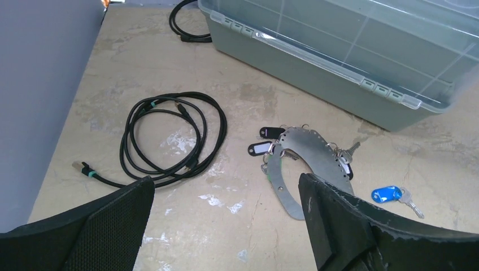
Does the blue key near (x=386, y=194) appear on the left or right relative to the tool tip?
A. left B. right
B.
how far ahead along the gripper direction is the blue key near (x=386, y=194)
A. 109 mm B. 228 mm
A.
